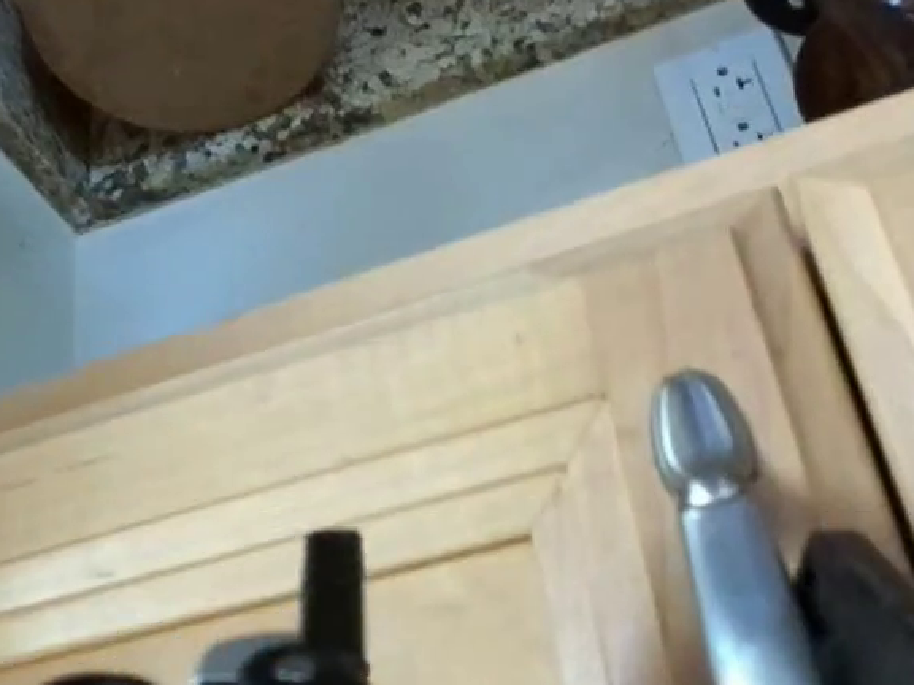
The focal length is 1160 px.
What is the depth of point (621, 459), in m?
0.198
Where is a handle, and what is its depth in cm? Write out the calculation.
Position in the image: (752, 642)
Edges: (702, 626), (794, 600)
Size in pixels = √((794 − 702)² + (626 − 600)²) = 96 px
Real size ≈ 1.3 cm
Depth = focal length × real size ÷ size in pixels = 1160 × 1.3 ÷ 96 = 15.7 cm
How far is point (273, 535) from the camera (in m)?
0.220
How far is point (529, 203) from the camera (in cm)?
66.6
